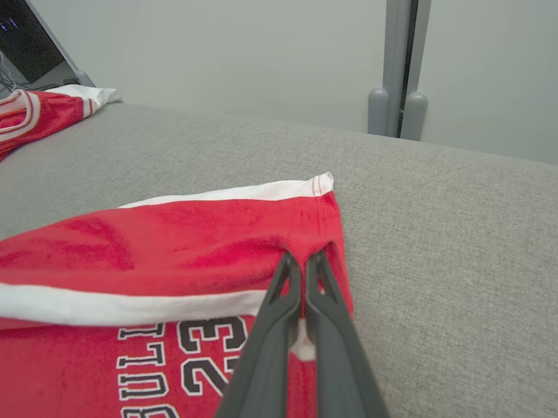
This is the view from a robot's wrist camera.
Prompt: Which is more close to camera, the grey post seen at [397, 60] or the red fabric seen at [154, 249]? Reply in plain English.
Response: The red fabric.

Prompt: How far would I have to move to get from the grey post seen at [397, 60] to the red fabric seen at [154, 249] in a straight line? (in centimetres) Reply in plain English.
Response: My estimate is 52.8 cm.

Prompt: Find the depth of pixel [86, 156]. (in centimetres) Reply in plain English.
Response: Depth: 37.1 cm.

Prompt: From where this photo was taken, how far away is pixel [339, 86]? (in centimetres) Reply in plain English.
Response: That's 61.8 cm.

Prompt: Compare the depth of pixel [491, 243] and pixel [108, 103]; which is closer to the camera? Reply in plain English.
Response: Pixel [491, 243], I think.

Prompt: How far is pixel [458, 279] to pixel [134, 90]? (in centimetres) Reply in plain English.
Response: approx 107.2 cm

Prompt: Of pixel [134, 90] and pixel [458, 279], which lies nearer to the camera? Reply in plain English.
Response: Looks like pixel [458, 279].

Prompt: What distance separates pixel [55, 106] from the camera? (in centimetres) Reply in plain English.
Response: 44.3 cm or so.

